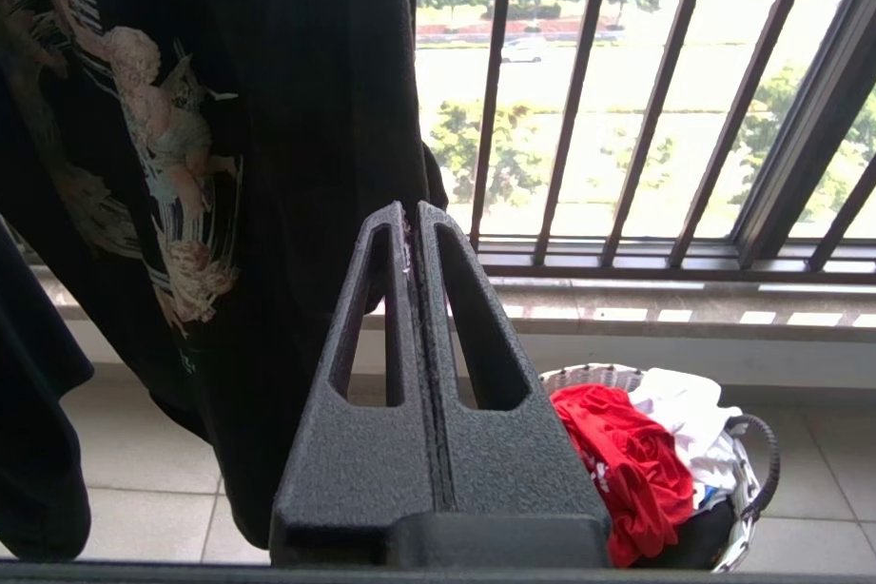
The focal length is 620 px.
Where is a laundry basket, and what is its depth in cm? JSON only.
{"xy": [616, 376], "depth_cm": 96.8}
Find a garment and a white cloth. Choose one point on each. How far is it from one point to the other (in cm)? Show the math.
Garment: pixel (621, 442), depth ≈ 80.4 cm
White cloth: pixel (676, 397), depth ≈ 90.4 cm
Gap in the image plane ≈ 13.0 cm
Depth gap = 90.4 - 80.4 = 10.0 cm
Total distance = sqrt(gap in the image plane^2 + depth gap^2) = sqrt(13.0^2 + 10.0^2) = 16.4 cm
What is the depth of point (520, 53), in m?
0.919
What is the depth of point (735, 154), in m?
1.039
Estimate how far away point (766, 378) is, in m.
1.210
